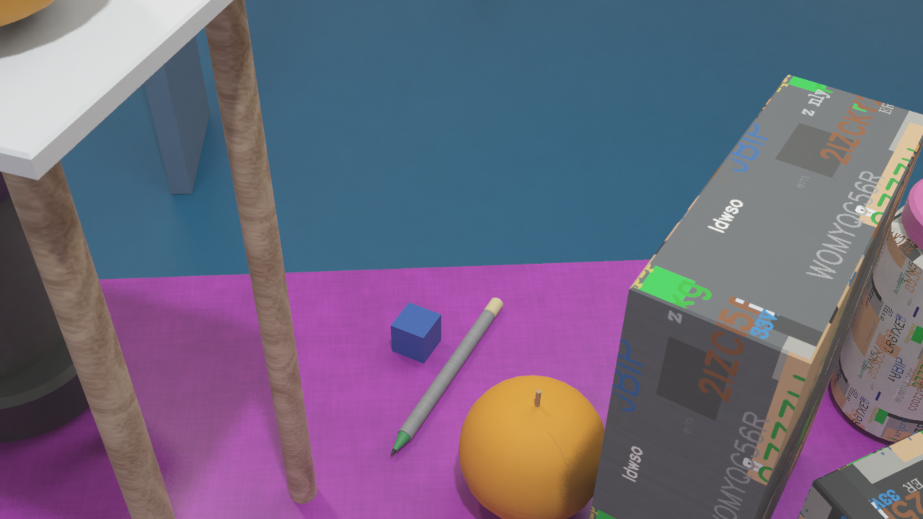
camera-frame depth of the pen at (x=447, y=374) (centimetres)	56.3
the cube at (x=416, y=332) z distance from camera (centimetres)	56.8
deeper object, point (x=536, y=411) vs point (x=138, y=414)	point (x=536, y=411)
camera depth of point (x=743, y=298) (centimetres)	31.2
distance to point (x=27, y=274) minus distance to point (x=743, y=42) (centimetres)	-166.4
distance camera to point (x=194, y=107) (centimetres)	178.7
